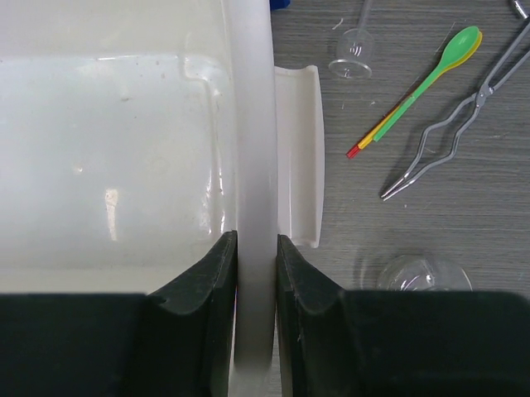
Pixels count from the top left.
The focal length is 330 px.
Input: How far ahead of the fingertips is the green spoon at column 466, row 41, measured along the gripper's pointing direction?
Output: 19.1 cm.
Input: teleop check: sideways distance from claw to the green spoon at column 466, row 41?
Output: 17.3 cm to the right.
